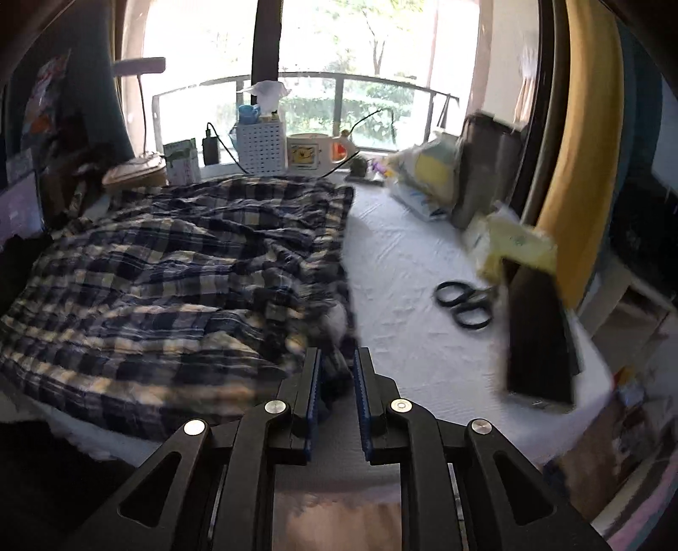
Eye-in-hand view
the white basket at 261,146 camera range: 44.2 cm
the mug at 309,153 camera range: 46.3 cm
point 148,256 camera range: 23.3 cm
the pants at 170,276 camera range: 20.9 cm
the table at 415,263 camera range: 27.0 cm
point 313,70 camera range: 143.9 cm
